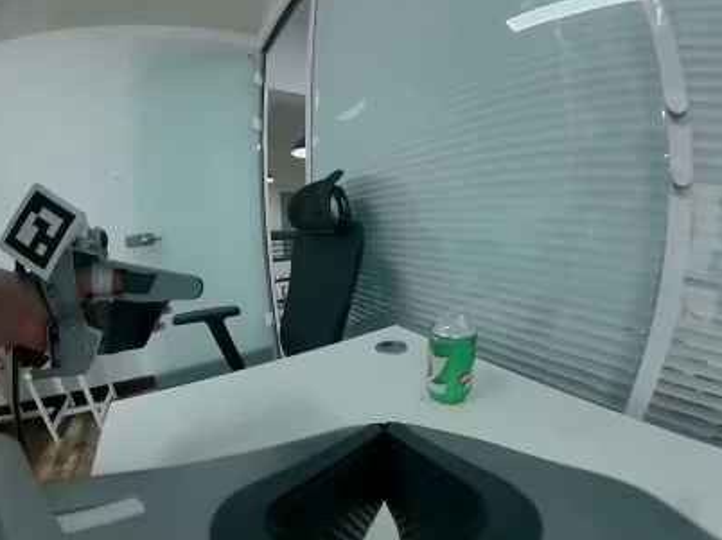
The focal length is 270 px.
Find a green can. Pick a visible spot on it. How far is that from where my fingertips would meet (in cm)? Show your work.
Where the fingertips would meet: at (373, 420), depth ~ 10.7 cm
Green can: at (451, 361), depth ~ 33.3 cm
Forward = object depth - fingertip depth = 33.3 - 10.7 = 22.6 cm
Right of the fingertips ~ 8.5 cm
Down from the fingertips ~ 3.3 cm
Distance = sqrt(forward**2 + right**2 + down**2) = sqrt(22.6**2 + 8.5**2 + 3.3**2) = 24.4 cm
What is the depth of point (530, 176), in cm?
40.8
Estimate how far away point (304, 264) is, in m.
0.861
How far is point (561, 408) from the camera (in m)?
0.329
